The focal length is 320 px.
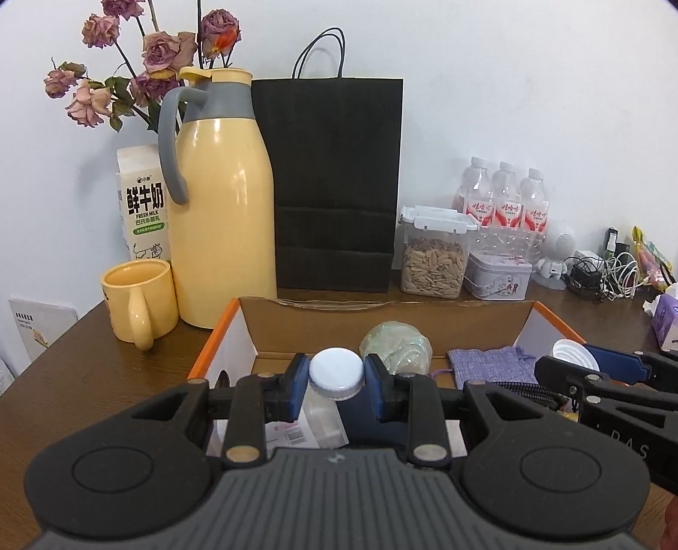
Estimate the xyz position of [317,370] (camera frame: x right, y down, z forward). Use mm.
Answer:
(-9, 42, 134)

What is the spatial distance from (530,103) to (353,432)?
63.8 cm

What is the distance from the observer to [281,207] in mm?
465

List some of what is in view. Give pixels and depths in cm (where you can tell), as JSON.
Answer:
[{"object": "cap", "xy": [569, 354]}, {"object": "yellow thermos jug", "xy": [220, 210], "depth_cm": 32.3}, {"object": "open cardboard box", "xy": [383, 315], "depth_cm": 30.8}, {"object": "small clear bottle", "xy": [336, 375]}, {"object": "purple cloth pouch", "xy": [490, 367], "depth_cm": 29.8}]

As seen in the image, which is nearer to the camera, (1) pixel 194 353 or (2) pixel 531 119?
(1) pixel 194 353

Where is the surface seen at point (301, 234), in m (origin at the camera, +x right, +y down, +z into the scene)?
(-0.057, -0.061, 0.475)

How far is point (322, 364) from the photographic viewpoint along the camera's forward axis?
13.7cm

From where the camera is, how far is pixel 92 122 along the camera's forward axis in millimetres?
306

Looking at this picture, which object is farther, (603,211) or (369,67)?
(603,211)

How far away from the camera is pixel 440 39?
44.5cm

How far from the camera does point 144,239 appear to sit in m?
0.411

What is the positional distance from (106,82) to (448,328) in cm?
60.8

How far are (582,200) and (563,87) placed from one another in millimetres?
251

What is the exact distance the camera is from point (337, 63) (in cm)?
47.1

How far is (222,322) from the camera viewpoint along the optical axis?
25.0cm

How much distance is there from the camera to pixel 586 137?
1.606 feet

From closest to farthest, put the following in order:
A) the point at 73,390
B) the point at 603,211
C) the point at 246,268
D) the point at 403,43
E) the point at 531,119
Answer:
the point at 73,390
the point at 246,268
the point at 403,43
the point at 531,119
the point at 603,211

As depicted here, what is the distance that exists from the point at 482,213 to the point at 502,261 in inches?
3.77
